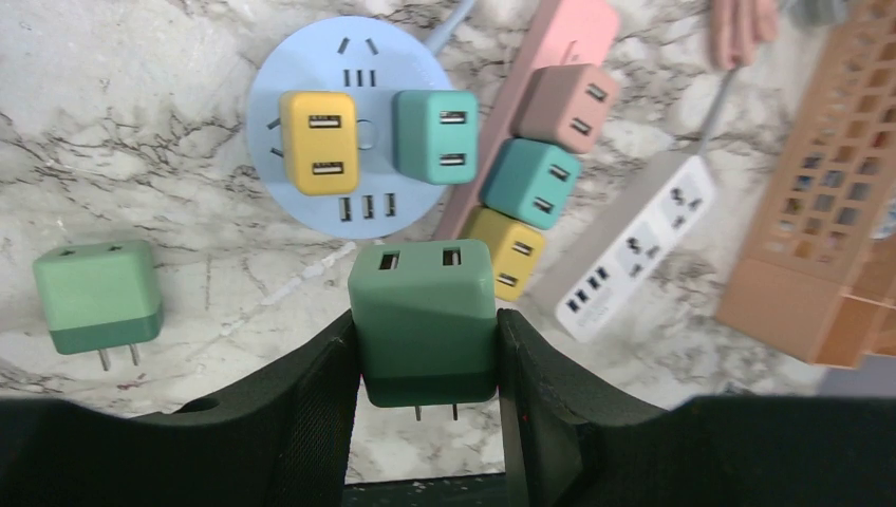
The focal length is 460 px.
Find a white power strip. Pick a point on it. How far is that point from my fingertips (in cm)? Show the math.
Where the fingertips would meet: pixel (429, 316), depth ≈ 14.9 cm
White power strip: pixel (583, 289), depth ≈ 32.0 cm
Forward = object depth − fingertip depth = 32.0 − 14.9 = 17.1 cm
Right of the fingertips ≈ 9.9 cm
Down from the fingertips ≈ 0.3 cm
Straight-line distance = √(forward² + right² + down²) = √(17.1² + 9.9² + 0.3²) = 19.8 cm
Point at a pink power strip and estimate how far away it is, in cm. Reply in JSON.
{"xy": [574, 26], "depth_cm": 26.0}
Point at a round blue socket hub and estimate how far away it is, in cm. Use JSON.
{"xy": [353, 55], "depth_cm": 21.6}
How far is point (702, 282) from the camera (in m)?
0.422
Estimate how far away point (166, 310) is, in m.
0.241
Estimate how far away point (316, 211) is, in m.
0.230
